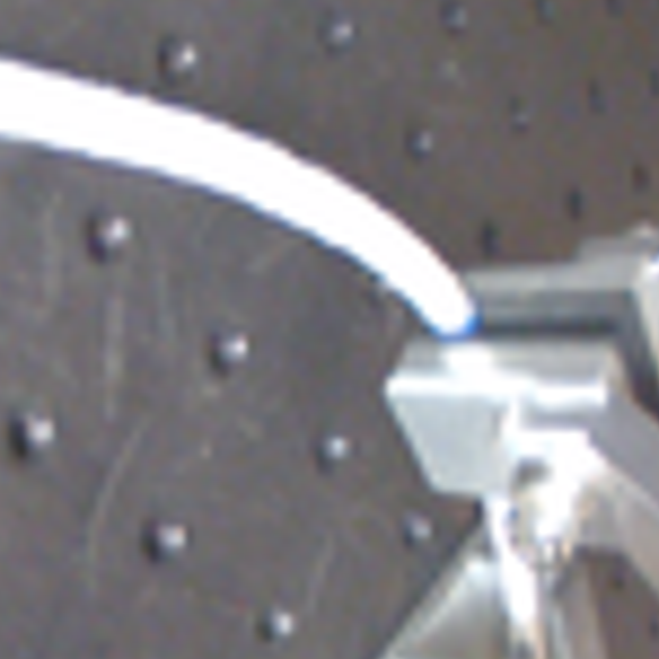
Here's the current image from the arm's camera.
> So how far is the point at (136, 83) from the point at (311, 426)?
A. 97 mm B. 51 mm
B
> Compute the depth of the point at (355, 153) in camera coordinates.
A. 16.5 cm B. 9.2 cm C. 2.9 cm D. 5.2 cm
A
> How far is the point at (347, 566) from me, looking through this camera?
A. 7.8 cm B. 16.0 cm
B
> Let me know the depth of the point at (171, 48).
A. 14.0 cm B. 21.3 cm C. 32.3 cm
A
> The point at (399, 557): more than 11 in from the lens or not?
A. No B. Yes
A
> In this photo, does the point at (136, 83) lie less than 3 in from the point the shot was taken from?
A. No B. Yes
A
